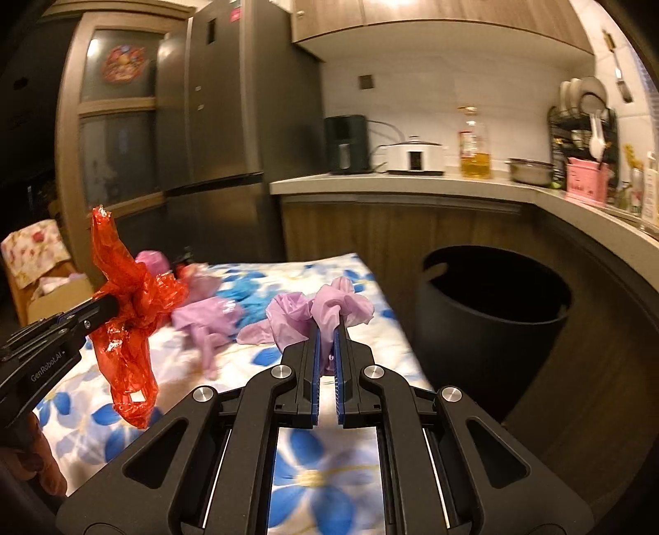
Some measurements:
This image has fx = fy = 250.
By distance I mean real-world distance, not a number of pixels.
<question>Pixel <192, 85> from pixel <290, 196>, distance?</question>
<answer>731 mm.</answer>
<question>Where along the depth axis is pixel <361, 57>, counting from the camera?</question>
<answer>1084 mm.</answer>
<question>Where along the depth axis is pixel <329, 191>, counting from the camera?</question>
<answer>885 mm.</answer>
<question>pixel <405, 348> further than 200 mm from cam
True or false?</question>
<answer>True.</answer>
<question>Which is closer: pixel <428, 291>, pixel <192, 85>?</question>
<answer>Pixel <428, 291>.</answer>
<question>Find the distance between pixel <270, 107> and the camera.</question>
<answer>884 mm.</answer>
